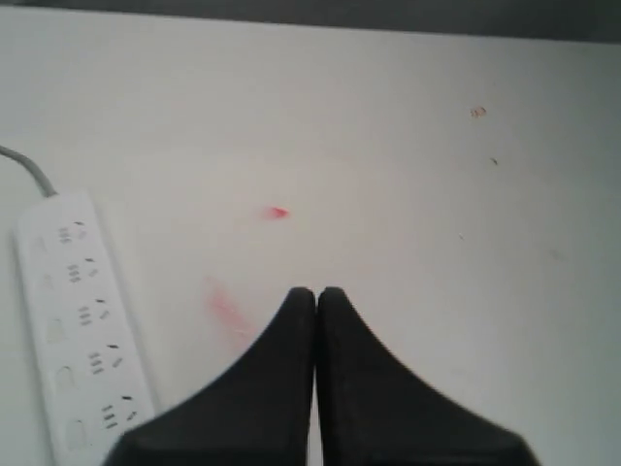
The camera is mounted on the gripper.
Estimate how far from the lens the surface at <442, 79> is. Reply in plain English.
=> 571 mm, roughly.
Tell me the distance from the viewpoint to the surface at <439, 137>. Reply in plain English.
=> The depth is 519 mm.
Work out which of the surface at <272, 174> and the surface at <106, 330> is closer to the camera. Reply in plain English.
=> Going with the surface at <106, 330>.
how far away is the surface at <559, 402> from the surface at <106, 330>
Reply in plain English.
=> Approximately 354 mm.
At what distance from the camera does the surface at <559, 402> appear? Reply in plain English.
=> That's 362 mm.
